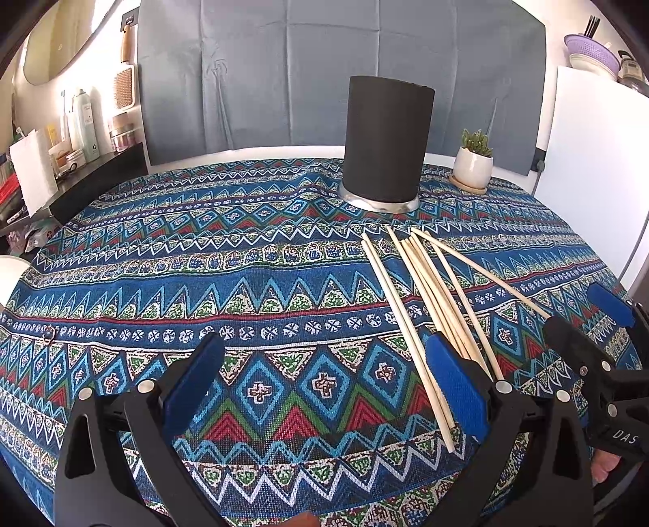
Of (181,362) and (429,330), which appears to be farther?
(429,330)

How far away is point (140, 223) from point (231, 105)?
363 millimetres

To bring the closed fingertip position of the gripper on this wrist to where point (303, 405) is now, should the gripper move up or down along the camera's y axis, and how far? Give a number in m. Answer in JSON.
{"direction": "down", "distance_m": 0.042}

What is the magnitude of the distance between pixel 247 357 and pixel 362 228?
0.18 metres

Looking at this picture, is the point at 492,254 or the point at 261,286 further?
the point at 492,254

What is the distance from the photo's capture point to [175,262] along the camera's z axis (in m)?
0.21

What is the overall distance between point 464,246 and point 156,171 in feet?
2.30

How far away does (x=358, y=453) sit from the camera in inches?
3.89

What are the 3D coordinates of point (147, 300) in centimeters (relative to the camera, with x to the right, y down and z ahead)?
(-14.8, 3.0, 17.1)

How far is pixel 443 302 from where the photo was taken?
0.17m

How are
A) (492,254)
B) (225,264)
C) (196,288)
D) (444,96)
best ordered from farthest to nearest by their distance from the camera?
1. (444,96)
2. (492,254)
3. (225,264)
4. (196,288)

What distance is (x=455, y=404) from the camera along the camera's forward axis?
0.07 m

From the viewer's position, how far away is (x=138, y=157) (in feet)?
1.53

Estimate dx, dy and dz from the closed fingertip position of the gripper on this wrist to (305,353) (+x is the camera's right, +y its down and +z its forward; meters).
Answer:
(-0.011, 0.020, 0.016)

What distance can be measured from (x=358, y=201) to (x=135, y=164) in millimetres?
568

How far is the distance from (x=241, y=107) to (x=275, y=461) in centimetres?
60.8

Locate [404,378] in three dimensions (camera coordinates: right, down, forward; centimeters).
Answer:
(4.9, 6.9, 13.3)

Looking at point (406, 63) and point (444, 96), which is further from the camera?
point (444, 96)

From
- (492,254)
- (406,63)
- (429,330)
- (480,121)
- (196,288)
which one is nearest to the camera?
(429,330)

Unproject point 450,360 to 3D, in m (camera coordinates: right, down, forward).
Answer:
(0.050, 0.038, 0.085)

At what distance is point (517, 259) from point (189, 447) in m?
0.35

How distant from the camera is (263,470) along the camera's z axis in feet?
0.29

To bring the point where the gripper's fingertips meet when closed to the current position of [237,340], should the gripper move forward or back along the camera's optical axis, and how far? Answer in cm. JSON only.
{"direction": "forward", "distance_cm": 2.0}

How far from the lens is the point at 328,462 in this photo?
0.09 metres

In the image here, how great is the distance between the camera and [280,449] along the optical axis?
99 mm

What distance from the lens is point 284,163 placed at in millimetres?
431

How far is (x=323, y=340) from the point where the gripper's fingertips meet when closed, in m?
0.03
